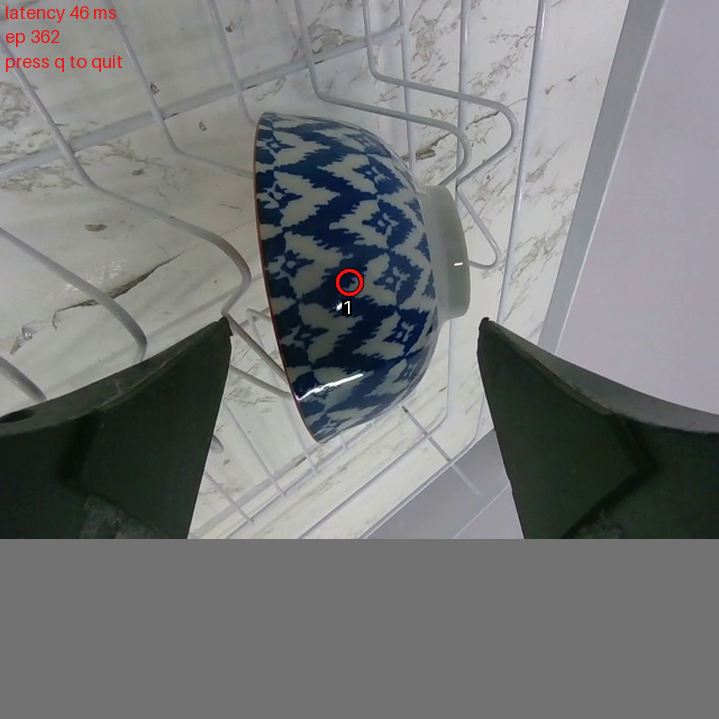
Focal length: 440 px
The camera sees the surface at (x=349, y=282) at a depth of 11.0 centimetres.
